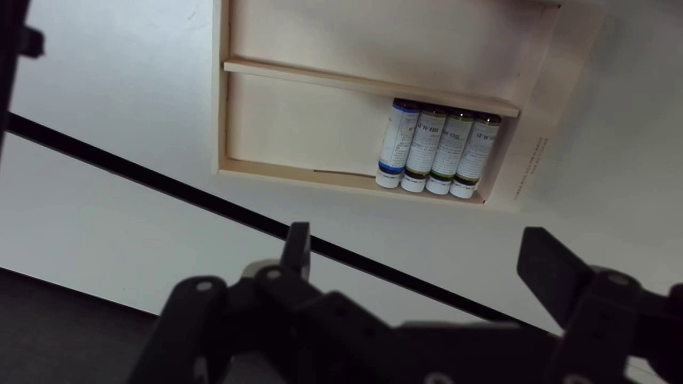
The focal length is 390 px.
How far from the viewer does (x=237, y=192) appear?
375 millimetres

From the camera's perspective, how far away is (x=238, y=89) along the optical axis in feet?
1.068

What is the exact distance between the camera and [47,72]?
31.4 centimetres

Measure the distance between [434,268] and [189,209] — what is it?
0.875ft

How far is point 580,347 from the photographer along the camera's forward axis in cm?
8.0

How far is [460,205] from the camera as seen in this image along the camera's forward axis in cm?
36.8

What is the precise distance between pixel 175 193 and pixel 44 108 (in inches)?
4.86

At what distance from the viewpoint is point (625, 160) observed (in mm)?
387

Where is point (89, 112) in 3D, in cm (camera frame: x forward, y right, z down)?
(33.1, -21.5, -6.9)

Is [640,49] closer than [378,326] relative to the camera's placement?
No

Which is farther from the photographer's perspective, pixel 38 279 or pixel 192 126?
pixel 38 279

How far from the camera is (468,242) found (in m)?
0.422

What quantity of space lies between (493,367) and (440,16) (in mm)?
291

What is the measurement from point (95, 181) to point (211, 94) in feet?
0.463

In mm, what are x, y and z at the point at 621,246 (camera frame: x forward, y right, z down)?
(439, 311, 59)

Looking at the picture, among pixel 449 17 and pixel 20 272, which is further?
pixel 20 272

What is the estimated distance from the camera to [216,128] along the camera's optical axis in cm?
31.6
